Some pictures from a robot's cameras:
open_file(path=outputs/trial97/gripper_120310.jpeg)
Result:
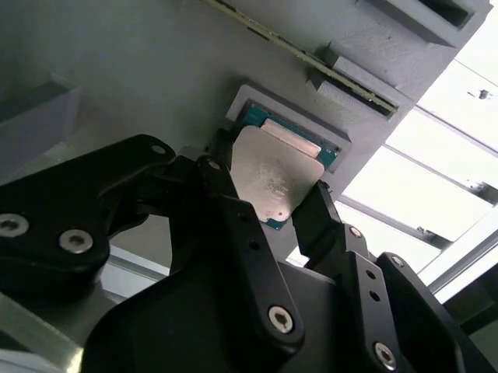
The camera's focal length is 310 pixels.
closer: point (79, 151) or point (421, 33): Point (421, 33).
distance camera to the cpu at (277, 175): 5.6 in.
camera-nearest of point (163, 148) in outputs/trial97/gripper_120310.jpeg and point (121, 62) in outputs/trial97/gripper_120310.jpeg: Point (163, 148) in outputs/trial97/gripper_120310.jpeg.
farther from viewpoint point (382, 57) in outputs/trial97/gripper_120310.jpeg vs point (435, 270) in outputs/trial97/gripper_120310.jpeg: Point (435, 270) in outputs/trial97/gripper_120310.jpeg.
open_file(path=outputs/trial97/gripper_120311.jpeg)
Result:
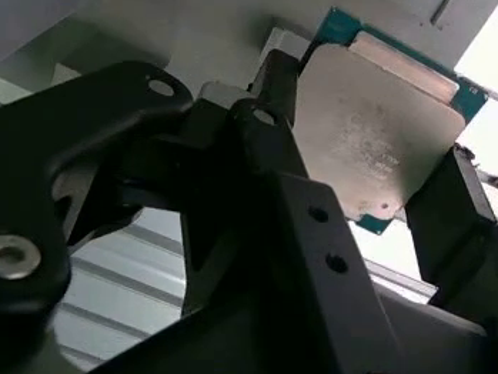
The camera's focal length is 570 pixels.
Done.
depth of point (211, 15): 9.2 in.
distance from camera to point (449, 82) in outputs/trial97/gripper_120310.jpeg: 5.6 in.
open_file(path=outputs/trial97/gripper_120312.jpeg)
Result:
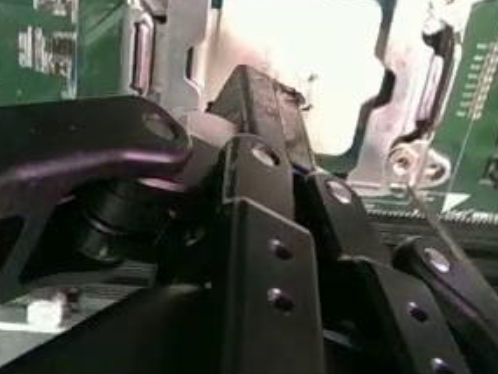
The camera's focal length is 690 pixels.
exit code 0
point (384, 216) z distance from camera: 8.2 in.
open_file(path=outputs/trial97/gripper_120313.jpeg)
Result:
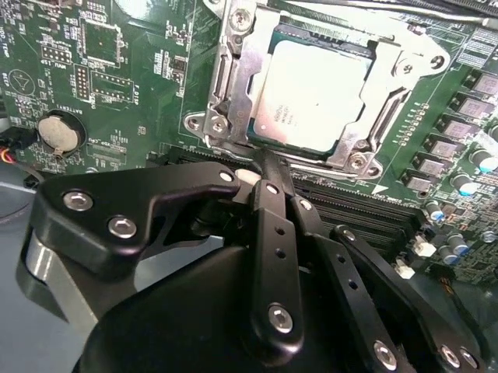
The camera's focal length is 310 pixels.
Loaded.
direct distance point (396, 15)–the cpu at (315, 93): 1.6 in.
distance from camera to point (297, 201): 4.9 in.
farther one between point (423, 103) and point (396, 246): Point (396, 246).
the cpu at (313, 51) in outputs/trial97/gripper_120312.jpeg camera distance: 6.7 in.
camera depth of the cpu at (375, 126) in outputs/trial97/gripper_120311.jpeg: 5.4 in.
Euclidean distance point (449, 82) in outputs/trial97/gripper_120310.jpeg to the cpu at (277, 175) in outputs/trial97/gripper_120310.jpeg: 3.6 in.
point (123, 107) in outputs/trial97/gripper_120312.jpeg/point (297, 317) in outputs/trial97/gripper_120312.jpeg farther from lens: Point (123, 107) in outputs/trial97/gripper_120312.jpeg.
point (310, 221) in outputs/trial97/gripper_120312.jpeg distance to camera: 4.8 in.
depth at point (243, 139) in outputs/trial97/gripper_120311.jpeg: 4.0 in.
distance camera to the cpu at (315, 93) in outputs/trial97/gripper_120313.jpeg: 5.2 in.
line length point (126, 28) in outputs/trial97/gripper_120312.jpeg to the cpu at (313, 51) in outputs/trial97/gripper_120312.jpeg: 1.8 in.
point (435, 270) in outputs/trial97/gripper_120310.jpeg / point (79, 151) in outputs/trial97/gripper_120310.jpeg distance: 9.0 in.
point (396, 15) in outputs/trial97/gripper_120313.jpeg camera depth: 4.6 in.
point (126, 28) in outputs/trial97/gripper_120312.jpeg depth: 6.6 in.
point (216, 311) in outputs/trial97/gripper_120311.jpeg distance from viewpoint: 3.0 in.
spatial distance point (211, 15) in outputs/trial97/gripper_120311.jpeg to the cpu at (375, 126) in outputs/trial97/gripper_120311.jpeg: 4.8 in.
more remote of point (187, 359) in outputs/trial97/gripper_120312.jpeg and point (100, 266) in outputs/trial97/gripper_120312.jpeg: Point (100, 266) in outputs/trial97/gripper_120312.jpeg.
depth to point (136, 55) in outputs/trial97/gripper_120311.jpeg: 9.8 in.
